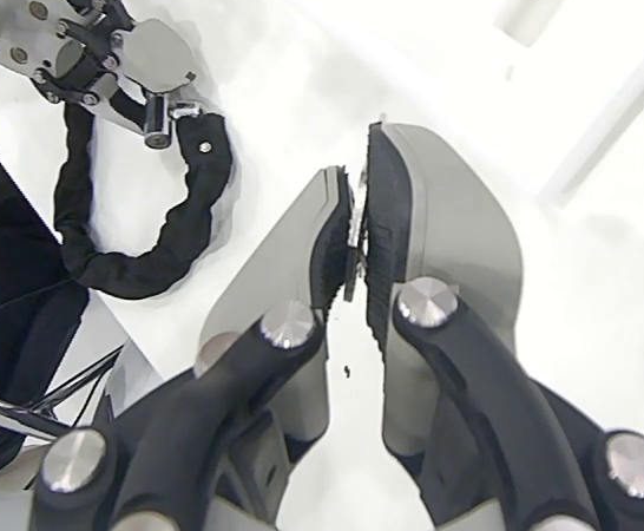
- Give me the range from the camera to point (229, 168). Use centimetres. Digits only.
= 38.1
- Let me know the depth of point (602, 302). Use centimetres. Digits only.
= 26.5
- Which is nearer to us in this shot, point (606, 172) or point (130, 513)?
= point (130, 513)
